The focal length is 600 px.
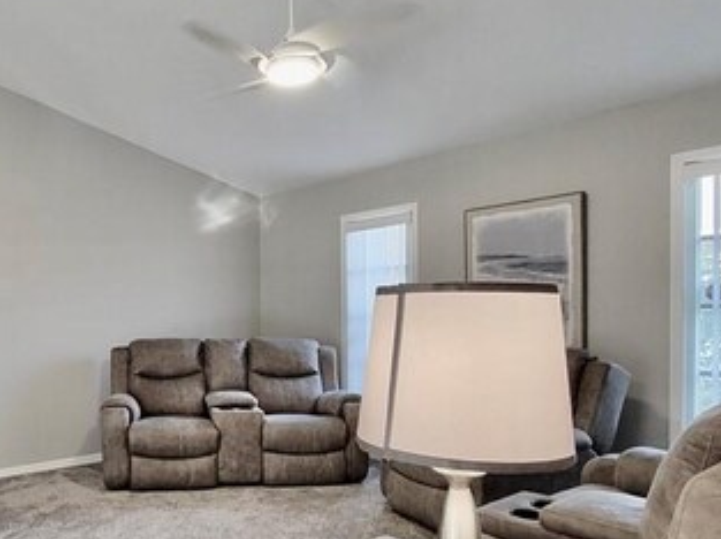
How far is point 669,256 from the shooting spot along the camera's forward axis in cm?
404

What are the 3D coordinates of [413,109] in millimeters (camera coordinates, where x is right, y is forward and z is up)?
(274, 4282, 1018)

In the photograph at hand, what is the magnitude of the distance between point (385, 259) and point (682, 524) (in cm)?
422

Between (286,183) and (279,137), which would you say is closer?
(279,137)

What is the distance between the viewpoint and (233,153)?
507 cm

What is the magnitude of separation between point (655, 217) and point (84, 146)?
398cm

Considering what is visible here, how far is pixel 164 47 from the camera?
351 cm

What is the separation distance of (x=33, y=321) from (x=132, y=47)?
2124mm

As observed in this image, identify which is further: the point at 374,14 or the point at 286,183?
the point at 286,183

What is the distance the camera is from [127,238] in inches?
192

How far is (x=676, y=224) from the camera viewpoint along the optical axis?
4.02 m

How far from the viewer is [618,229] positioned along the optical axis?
13.9 ft

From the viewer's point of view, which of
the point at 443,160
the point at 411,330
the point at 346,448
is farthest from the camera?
the point at 443,160

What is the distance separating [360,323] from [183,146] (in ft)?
7.08

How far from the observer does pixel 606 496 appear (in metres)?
2.20

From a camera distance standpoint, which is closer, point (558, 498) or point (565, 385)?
point (565, 385)

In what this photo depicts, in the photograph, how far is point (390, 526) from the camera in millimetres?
3379

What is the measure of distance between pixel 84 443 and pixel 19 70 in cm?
284

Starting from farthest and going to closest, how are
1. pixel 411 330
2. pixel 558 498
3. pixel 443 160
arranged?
pixel 443 160 → pixel 558 498 → pixel 411 330

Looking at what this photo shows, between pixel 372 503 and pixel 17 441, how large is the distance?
8.62ft

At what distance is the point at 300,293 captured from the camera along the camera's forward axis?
5.79 meters

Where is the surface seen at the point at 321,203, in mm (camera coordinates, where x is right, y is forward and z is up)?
(-426, 5710, 579)

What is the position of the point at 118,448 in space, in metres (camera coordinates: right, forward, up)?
(-1.65, 3.73, -1.22)
